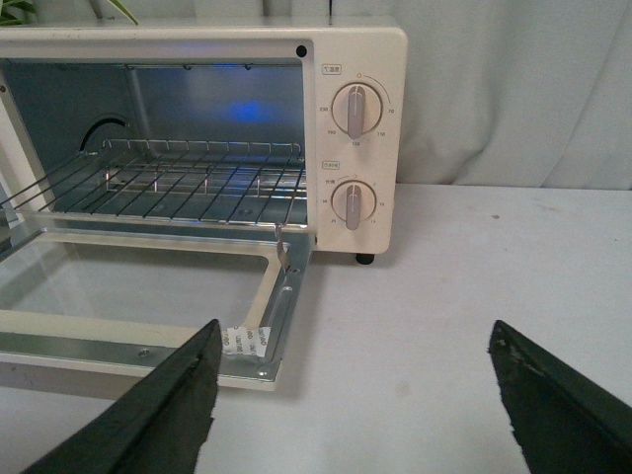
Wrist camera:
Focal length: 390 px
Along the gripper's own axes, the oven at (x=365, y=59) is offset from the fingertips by 1.0 inches to the right, 1.7 inches up and 8.4 inches forward.
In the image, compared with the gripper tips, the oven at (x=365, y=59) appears higher.
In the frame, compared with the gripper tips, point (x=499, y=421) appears lower.
